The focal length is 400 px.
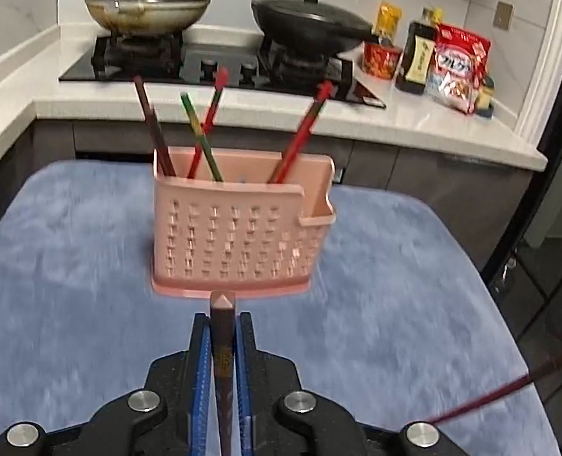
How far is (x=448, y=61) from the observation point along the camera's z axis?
1055 mm

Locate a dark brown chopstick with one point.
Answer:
(222,402)

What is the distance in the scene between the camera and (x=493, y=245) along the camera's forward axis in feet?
3.831

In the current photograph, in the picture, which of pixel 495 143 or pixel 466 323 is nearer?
pixel 466 323

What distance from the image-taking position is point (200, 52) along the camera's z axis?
1.025m

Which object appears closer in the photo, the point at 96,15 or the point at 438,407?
the point at 438,407

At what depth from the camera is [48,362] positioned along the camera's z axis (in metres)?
0.308

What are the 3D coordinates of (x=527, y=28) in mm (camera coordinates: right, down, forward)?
(807, -610, 958)

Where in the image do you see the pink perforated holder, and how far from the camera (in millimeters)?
(236, 227), 376 millimeters

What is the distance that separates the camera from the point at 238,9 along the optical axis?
1.128 meters

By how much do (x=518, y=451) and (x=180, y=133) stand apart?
2.506 feet

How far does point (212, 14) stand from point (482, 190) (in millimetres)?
974

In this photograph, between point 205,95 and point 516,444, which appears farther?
point 205,95

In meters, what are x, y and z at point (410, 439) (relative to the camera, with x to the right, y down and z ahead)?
(0.026, 0.040, 0.066)

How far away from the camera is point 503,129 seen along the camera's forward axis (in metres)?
1.083

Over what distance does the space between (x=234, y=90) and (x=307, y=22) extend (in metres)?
0.245

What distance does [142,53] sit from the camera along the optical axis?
87.1cm

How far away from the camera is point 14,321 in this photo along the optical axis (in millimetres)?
327

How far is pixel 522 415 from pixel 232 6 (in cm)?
126.7
